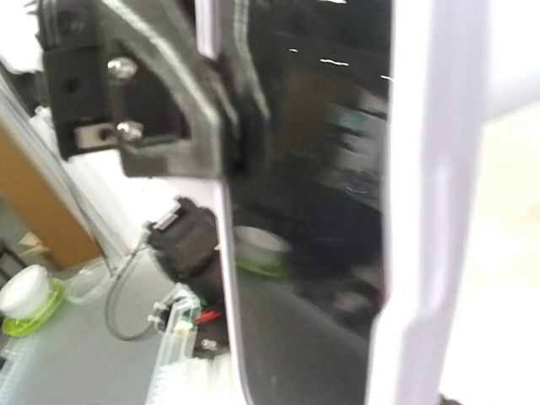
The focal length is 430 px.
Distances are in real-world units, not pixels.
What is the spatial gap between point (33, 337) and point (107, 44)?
0.77 m

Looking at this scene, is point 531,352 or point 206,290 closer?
point 531,352

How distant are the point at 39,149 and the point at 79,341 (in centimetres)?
35.0

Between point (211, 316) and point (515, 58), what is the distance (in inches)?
23.33

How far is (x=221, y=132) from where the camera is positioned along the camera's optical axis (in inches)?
3.41

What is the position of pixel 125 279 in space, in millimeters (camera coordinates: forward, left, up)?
(729, 246, -135)

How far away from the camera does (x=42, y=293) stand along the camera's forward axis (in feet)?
2.50

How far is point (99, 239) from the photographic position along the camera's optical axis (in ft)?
2.59

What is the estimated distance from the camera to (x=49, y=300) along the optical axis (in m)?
0.77

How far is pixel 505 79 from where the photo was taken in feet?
2.02

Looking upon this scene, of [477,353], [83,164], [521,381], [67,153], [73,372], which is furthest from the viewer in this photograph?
[83,164]

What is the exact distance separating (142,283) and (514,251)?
1.806 feet

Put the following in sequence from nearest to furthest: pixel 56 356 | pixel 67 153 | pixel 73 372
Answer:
pixel 67 153, pixel 73 372, pixel 56 356

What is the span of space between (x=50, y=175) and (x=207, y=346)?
0.48m

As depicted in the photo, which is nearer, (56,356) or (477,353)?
(477,353)

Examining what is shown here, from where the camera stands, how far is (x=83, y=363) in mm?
588

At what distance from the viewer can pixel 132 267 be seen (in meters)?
0.75

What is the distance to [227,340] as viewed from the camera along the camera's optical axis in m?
0.49

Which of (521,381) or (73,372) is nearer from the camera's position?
(521,381)

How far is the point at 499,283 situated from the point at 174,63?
39.8cm

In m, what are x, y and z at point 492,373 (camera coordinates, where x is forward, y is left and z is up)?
(0.320, -0.189, -0.142)

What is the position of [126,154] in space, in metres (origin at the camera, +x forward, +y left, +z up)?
(0.136, 0.046, 0.016)

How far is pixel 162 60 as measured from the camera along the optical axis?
0.10 m
